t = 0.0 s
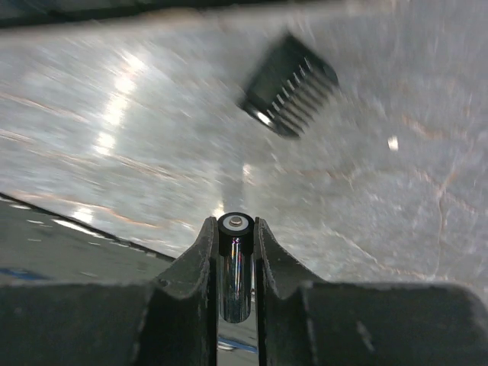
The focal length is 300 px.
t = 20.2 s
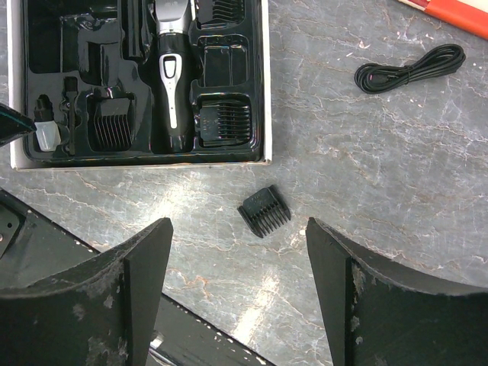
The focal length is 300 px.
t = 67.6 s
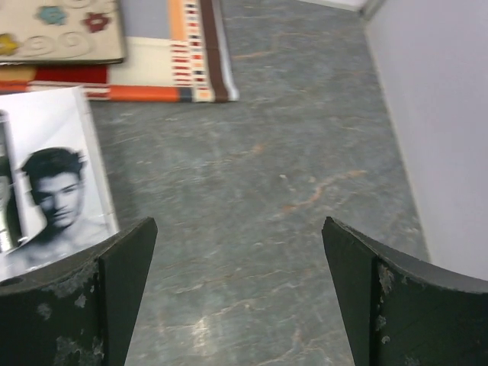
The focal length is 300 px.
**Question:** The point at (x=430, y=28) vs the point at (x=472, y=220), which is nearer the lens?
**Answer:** The nearer one is the point at (x=472, y=220).

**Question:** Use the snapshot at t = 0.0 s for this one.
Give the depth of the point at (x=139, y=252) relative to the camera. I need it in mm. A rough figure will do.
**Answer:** Its depth is about 225 mm.

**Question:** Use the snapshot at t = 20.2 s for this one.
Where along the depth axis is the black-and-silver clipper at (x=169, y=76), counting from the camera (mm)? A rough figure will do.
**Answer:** I'd say 307 mm.

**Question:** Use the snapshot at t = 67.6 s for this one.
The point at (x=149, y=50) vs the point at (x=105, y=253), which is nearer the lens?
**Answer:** Should be the point at (x=105, y=253).

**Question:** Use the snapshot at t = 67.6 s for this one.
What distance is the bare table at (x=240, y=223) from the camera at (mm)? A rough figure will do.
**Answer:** The depth is 402 mm.

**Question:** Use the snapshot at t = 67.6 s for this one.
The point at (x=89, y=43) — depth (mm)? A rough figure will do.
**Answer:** Approximately 416 mm.

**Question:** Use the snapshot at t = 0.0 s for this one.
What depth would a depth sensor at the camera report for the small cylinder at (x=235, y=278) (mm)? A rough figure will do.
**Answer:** Approximately 133 mm.

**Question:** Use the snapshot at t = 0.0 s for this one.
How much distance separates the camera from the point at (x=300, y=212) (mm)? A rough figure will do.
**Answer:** The camera is 217 mm from the point at (x=300, y=212).

